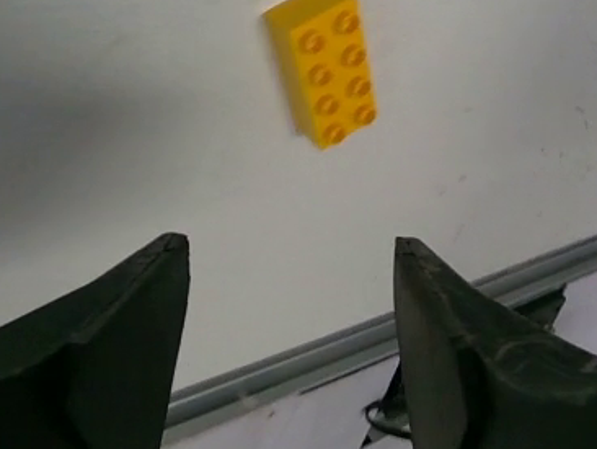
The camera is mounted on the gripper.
Operator: Which is closer to where the photo was taken from, the spot at (41, 123) or the spot at (114, 363)?
Robot: spot at (114, 363)
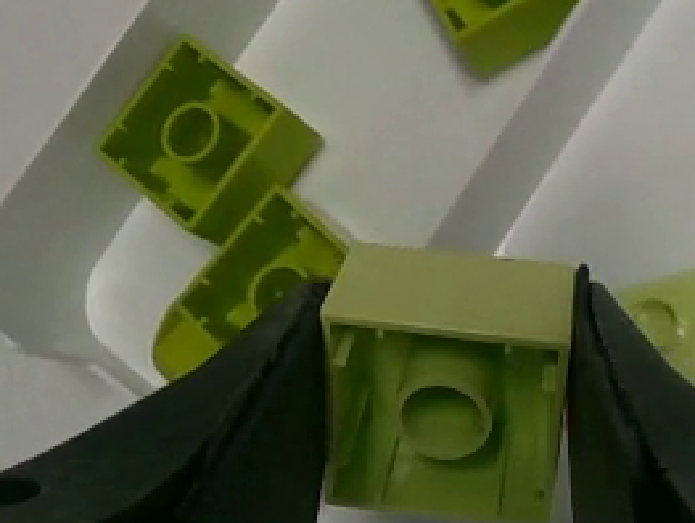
Operator: Which is closer to where the photo was taken from, the spot at (593, 40) or the spot at (693, 297)?
Robot: spot at (693, 297)
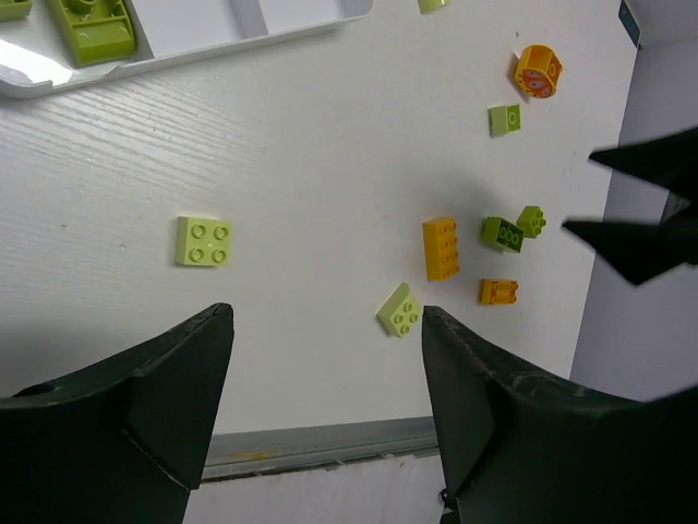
Operator: Which is closer to where the photo was taken from, the spot at (553, 189) or the spot at (96, 186)?
Robot: spot at (96, 186)
